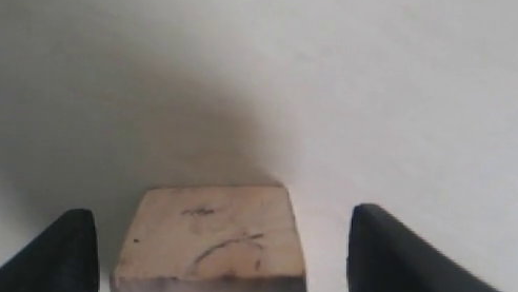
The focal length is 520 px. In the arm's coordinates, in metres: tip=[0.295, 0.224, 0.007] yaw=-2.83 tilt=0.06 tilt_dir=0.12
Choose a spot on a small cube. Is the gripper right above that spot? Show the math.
Small cube: at (210, 264)
Where the gripper would land: (222, 247)
Gap right in the picture: about -0.003 m
Gap up in the picture: about 0.005 m (as if seen from straight overhead; perspective puts the point's pixel below the landing spot)
Picture right, in the arm's axes = (cos(yaw), sin(yaw)) = (cos(-2.83), sin(-2.83)) = (-0.952, -0.307)
Picture up, in the arm's axes = (-sin(yaw), cos(yaw)) = (0.307, -0.952)
Move = gap right * picture right + gap up * picture up = -0.003 * (-0.952, -0.307) + 0.005 * (0.307, -0.952) = (0.004, -0.004) m
Target = tip + move = (0.295, 0.224) + (0.004, -0.004) = (0.299, 0.220) m
Distance to move = sqrt(0.004^2 + (-0.004)^2) = 0.006 m
Lined up (within 0.02 m)? 0.006 < 0.02, so yes
